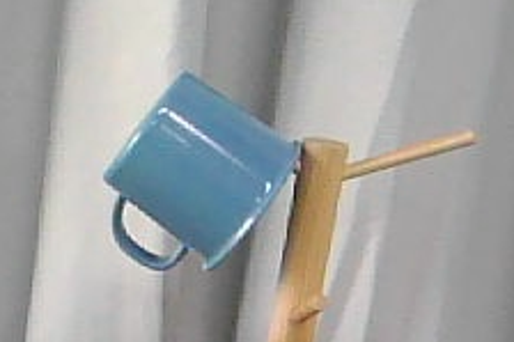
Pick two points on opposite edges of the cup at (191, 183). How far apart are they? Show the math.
Physical size ≈ 6.8 cm
Edges: (129, 138), (249, 226)
Apparent size = √((249 - 129)² + (226 - 138)²) = 149 px
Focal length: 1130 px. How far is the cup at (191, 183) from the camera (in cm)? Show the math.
Distance = focal length · physical size / apparent size = 1130 · 6.8 / 149 = 51.6 cm
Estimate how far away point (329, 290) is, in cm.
66.9
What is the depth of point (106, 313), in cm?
70.4
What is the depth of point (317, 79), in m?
0.664
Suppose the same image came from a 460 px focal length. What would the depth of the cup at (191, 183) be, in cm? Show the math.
Distance = focal length · physical size / apparent size = 460 · 6.8 / 149 = 21.0 cm
